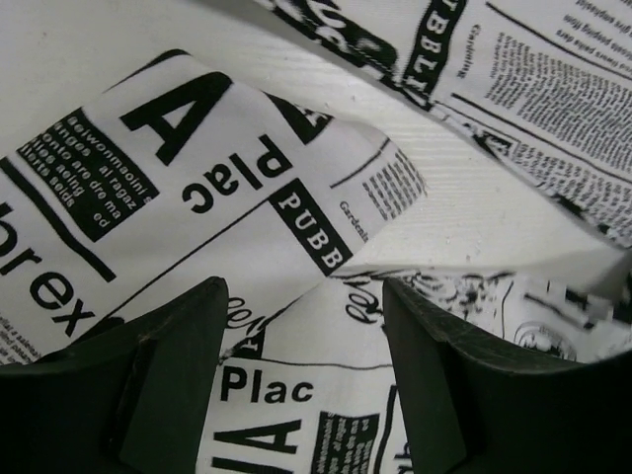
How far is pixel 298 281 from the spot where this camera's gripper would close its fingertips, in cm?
6.5

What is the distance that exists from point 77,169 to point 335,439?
0.698 ft

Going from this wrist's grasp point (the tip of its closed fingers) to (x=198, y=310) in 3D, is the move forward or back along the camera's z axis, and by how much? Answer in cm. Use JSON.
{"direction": "back", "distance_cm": 3.4}

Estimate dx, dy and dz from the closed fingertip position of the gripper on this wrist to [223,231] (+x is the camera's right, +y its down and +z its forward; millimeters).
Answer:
(-44, -22, 51)

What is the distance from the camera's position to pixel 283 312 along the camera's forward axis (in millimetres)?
217

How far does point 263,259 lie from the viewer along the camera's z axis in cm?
20.8

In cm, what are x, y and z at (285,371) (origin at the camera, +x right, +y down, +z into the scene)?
(-1.9, 7.6, 22.6)

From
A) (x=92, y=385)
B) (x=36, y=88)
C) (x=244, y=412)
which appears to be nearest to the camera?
(x=92, y=385)

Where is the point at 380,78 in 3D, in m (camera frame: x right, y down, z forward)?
(0.031, -0.083, 0.194)

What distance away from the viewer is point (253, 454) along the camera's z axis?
9.35 inches

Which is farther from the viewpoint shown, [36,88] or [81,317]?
[81,317]

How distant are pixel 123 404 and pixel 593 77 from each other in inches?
10.36

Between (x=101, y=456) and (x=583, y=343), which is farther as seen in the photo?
(x=583, y=343)

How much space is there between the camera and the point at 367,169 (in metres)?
0.205

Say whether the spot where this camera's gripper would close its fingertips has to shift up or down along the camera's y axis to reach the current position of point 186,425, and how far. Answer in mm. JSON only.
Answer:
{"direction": "down", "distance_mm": 34}

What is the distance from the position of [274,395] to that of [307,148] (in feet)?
0.473

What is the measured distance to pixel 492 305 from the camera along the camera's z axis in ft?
0.781

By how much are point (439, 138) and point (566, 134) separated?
77mm

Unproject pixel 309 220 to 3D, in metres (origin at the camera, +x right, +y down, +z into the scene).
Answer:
(-0.005, -0.012, 0.206)

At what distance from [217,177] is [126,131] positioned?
0.152 ft

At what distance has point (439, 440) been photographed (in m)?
0.083

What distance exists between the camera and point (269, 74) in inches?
7.30

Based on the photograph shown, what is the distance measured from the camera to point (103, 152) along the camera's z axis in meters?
0.181

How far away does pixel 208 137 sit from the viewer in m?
0.188

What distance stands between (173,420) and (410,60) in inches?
7.35

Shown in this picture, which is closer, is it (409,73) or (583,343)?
(409,73)

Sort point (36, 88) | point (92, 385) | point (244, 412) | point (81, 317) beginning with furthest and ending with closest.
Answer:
point (244, 412)
point (81, 317)
point (36, 88)
point (92, 385)
